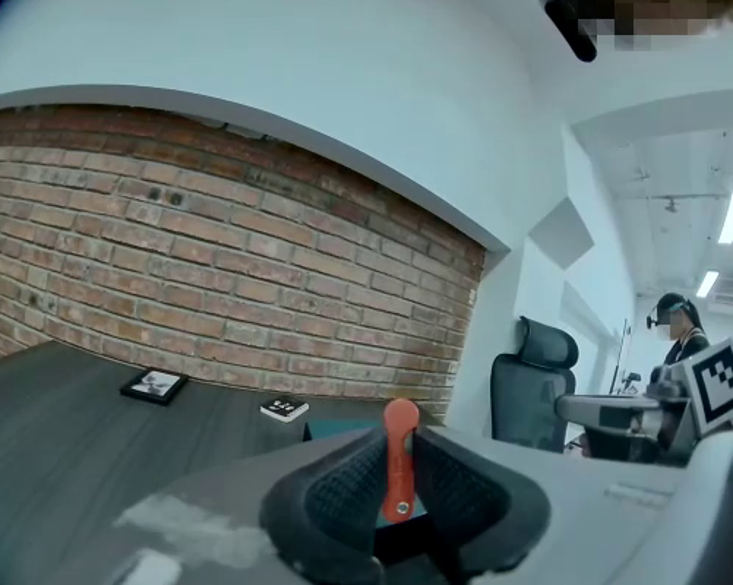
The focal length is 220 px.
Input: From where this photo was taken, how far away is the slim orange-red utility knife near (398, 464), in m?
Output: 0.092 meters
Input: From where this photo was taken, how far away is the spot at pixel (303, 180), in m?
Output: 0.587 meters
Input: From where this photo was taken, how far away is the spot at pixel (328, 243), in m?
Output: 0.619 meters
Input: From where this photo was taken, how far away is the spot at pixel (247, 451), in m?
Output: 0.313 meters
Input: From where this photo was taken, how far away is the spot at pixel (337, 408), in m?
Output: 0.559 meters
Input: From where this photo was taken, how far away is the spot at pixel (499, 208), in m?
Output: 0.702 meters
